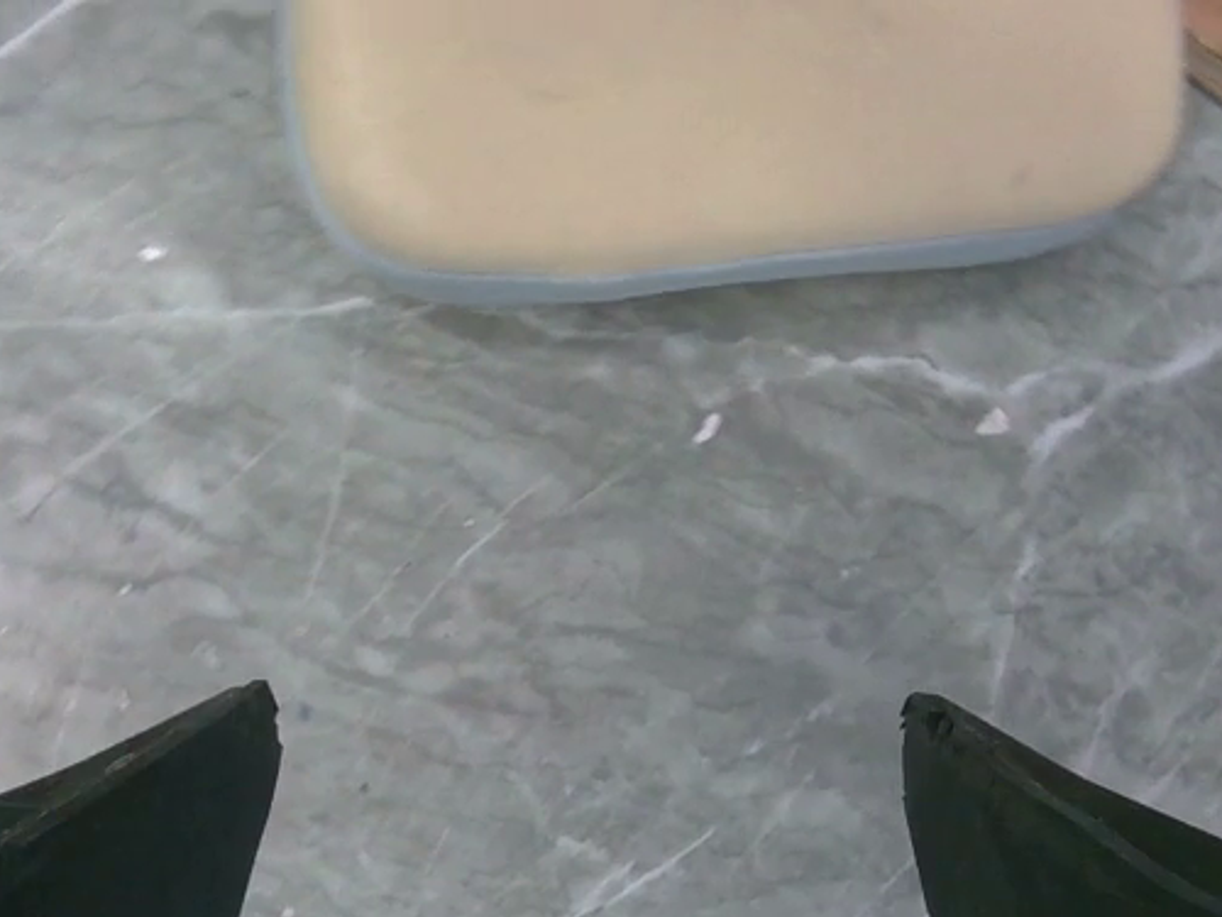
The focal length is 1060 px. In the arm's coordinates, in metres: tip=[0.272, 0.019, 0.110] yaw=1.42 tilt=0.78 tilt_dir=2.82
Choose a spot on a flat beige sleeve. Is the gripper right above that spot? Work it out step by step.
Flat beige sleeve: pixel (717, 123)
Where the gripper would land: (527, 615)
Error right in the picture ≈ 0.030 m
Error up in the picture ≈ 0.097 m
Picture right, in the arm's axes = (cos(yaw), sin(yaw)) = (cos(1.42), sin(1.42)) = (0.150, 0.989)
Picture up, in the arm's axes = (-sin(yaw), cos(yaw)) = (-0.989, 0.150)
Move = error right · picture right + error up · picture up = 0.030 · (0.150, 0.989) + 0.097 · (-0.989, 0.150) = (-0.091, 0.044) m
Target = tip + move = (0.272, 0.019) + (-0.091, 0.044) = (0.181, 0.063) m
Distance to move = √((-0.091)² + 0.044²) = 0.101 m
Lined up (within 0.02 m)? 0.101 ≥ 0.02, so no
